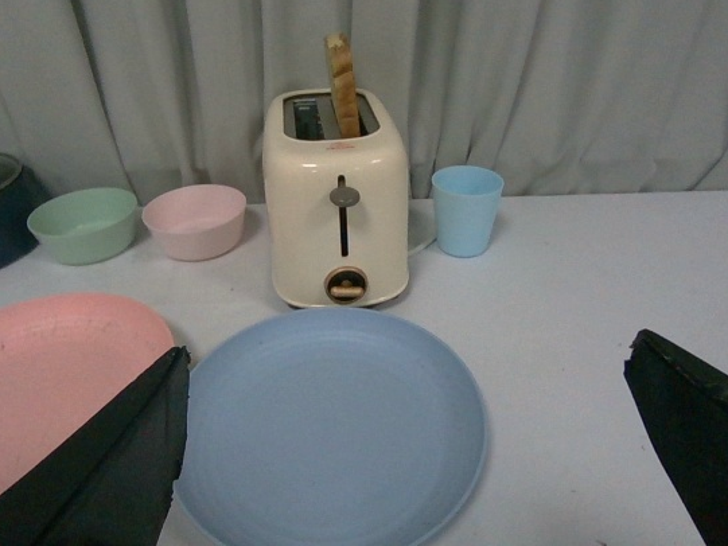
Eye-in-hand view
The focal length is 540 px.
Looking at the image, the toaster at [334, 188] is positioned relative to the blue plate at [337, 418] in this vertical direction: up.
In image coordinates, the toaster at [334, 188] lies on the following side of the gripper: left.
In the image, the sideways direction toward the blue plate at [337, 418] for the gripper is left.
